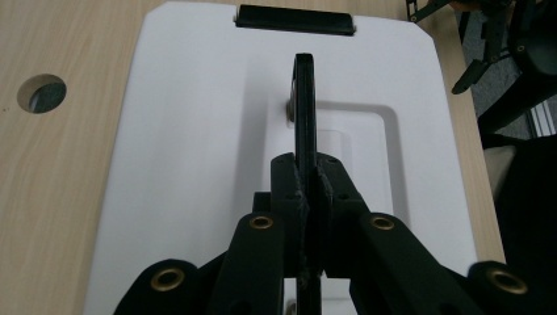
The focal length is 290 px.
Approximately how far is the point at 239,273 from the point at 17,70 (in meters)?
0.414

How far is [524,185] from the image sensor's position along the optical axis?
39.7cm

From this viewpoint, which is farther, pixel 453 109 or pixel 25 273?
pixel 453 109

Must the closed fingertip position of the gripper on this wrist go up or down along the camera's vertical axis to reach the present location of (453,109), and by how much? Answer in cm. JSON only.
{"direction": "up", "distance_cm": 6.8}

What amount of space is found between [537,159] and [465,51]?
3.192ft

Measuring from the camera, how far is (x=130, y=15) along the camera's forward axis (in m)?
0.358

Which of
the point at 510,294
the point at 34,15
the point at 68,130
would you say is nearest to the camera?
the point at 510,294

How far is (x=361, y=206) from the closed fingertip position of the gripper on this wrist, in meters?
0.041

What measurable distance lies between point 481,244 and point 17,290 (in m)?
0.460

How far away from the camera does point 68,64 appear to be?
0.330 m

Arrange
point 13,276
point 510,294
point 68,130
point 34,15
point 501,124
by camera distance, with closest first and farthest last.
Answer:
1. point 510,294
2. point 13,276
3. point 68,130
4. point 34,15
5. point 501,124

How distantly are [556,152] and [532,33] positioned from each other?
0.626 ft

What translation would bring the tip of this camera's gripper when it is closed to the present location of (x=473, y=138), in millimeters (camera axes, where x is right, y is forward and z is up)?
(229, 233, 31)

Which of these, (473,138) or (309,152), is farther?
(473,138)

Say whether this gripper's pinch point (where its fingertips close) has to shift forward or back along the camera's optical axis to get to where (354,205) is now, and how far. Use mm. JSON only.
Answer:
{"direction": "back", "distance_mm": 39}

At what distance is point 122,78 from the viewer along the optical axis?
33.1cm

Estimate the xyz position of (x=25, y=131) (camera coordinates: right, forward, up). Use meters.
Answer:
(-0.271, 0.303, 0.028)

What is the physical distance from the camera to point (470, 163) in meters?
0.336

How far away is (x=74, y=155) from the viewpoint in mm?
299

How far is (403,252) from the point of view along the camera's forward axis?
0.197 feet

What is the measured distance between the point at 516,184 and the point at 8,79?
66.3 centimetres

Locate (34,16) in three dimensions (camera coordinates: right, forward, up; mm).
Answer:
(-296, 344, 172)

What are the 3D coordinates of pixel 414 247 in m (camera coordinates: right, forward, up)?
(0.029, 0.061, -0.019)

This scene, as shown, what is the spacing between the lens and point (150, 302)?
5.1 centimetres

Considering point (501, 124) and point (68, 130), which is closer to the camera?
point (68, 130)

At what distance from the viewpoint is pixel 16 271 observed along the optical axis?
0.262 meters

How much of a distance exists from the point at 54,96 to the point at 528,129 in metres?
1.442
